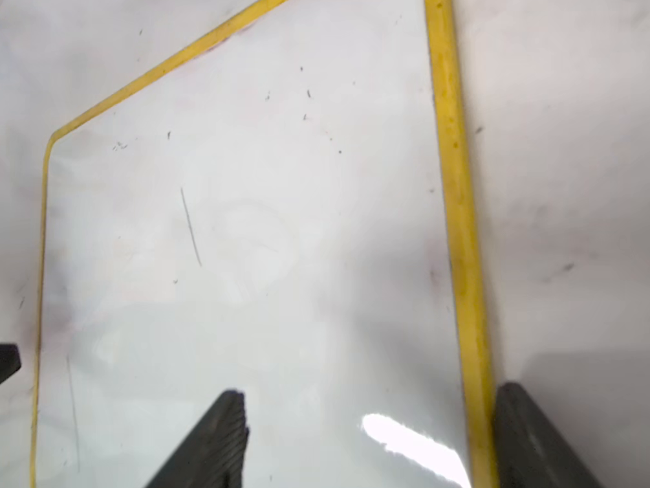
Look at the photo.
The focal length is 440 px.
camera to the surface at column 193, row 167 longer than camera to the surface at column 576, row 246?
Answer:
yes
Give the depth of the surface at column 299, row 470 relative to the camera. Tell me briefly.
Answer:
Depth: 14.7 cm.
Checking: how far is the surface at column 21, row 298 from my camera right now? Answer in a sentence.
Answer:
It's roughly 33.7 cm from the lens.
Would you say the surface at column 198, row 178 or the surface at column 330, row 64 is farther from the camera? Answer in a sentence.
Answer:
The surface at column 198, row 178 sits farther back.
If I'm looking through this camera, how far away is the surface at column 312, row 194? Tell me briefly.
Answer:
Somewhere near 14.0 cm.
Now find how far the surface at column 576, row 246 is from the surface at column 330, row 64. Tell me briefly.
Answer:
Somewhere around 8.8 cm.
